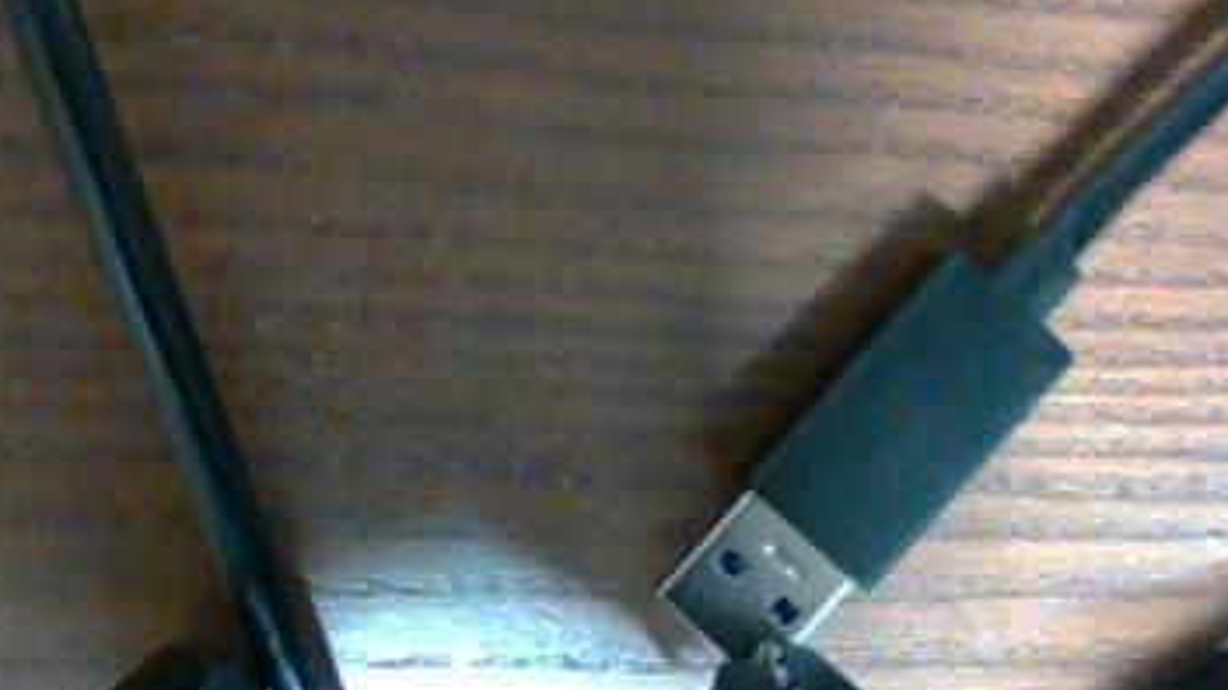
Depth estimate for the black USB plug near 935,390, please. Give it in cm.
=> 10
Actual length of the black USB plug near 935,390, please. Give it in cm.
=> 5
